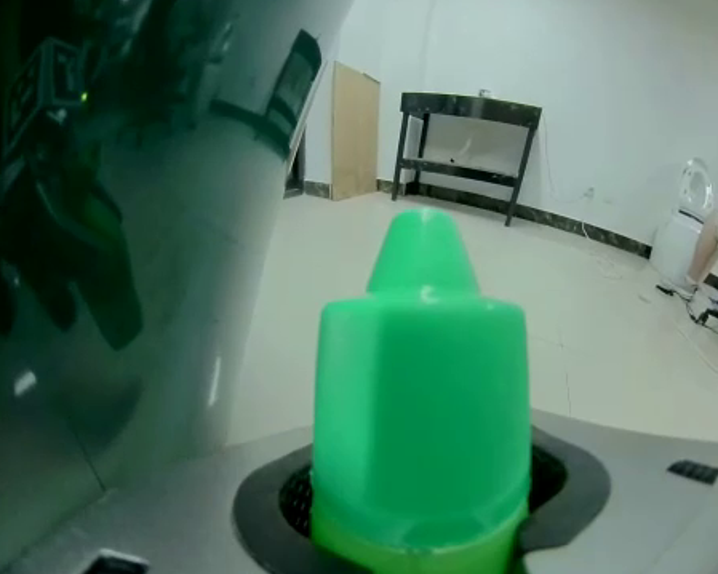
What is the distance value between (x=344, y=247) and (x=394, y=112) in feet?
5.00

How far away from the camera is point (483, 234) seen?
1.27 metres

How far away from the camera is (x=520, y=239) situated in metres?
1.26

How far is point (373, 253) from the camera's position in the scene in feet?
3.25

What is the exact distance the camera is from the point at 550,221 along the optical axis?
157.7 centimetres

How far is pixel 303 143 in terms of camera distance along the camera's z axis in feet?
5.62

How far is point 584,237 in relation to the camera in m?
1.43

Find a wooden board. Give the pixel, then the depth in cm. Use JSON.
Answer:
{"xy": [354, 127], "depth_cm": 165.6}

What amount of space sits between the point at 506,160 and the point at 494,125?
0.31 metres

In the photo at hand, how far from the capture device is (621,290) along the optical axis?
74.0 centimetres

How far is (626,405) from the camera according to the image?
12.29 inches

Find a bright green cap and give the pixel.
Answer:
(422,394)

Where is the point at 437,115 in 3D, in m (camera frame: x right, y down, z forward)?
(0.603, -1.483, 1.743)

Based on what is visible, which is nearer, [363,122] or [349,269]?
[349,269]

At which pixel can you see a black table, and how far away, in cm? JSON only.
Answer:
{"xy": [466, 144], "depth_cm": 170.6}

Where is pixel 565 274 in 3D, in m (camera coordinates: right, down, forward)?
(0.955, -0.062, 0.871)

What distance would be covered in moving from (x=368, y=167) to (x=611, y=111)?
202.7 centimetres

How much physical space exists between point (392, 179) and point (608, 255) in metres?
1.88

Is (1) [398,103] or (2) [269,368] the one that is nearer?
(2) [269,368]

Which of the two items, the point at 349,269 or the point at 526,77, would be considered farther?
the point at 526,77
